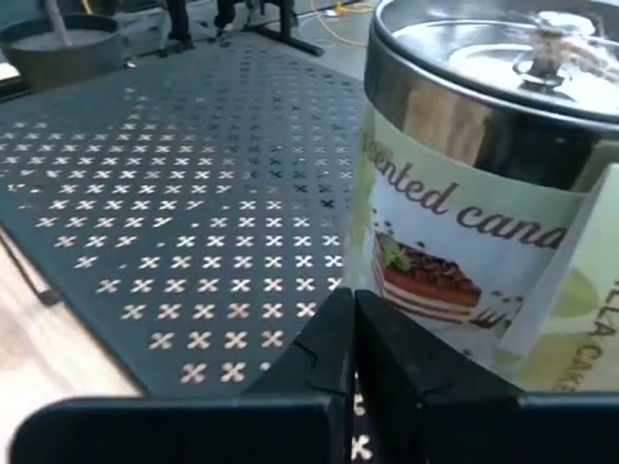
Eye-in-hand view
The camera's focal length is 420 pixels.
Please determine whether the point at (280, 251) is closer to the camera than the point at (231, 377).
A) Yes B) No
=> B) No
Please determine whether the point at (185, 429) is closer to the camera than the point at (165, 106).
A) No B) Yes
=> B) Yes
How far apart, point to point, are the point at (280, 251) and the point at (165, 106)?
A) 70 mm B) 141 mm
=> B) 141 mm
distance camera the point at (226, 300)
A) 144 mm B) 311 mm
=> A) 144 mm
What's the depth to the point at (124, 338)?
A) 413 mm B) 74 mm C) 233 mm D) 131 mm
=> D) 131 mm
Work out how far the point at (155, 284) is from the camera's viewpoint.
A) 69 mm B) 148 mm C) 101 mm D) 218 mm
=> B) 148 mm
